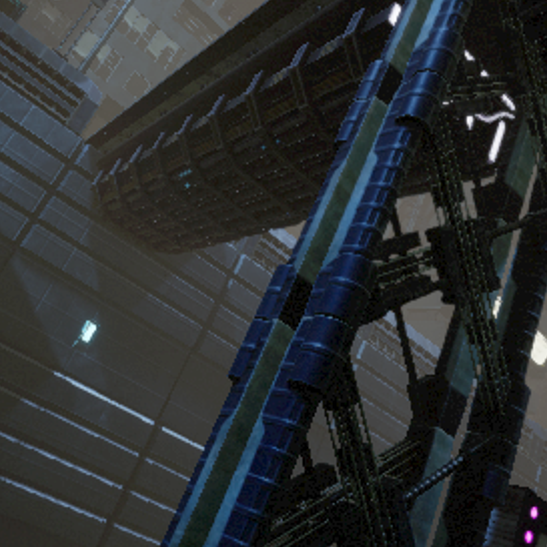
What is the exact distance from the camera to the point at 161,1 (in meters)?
36.4

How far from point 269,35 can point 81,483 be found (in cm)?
1273

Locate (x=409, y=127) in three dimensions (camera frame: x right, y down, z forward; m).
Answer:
(1.43, -1.53, 6.57)

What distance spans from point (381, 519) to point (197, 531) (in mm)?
1635

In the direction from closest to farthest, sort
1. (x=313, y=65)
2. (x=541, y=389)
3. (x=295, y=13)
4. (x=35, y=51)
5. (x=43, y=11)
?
(x=313, y=65)
(x=295, y=13)
(x=35, y=51)
(x=43, y=11)
(x=541, y=389)

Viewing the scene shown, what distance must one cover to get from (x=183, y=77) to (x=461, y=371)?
9.38 meters

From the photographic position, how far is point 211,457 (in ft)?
19.5

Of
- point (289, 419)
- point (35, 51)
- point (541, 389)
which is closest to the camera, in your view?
point (289, 419)

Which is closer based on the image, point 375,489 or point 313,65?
point 375,489

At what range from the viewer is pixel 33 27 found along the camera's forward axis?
3214 cm

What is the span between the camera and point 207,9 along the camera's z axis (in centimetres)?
3812

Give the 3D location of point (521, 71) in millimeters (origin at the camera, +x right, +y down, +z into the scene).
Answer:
(3114, -2533, 7813)

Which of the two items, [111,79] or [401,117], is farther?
[111,79]

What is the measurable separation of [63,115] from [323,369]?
15748mm

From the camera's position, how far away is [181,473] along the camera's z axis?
64.1 ft

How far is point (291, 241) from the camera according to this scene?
76.7 ft

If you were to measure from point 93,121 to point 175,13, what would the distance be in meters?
8.16

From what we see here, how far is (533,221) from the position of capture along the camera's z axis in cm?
772

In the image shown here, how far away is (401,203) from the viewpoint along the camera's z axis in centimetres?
5525

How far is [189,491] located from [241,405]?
0.89m

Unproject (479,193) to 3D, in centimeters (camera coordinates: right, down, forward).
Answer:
(289, -113, 881)

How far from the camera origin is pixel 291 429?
5392 millimetres
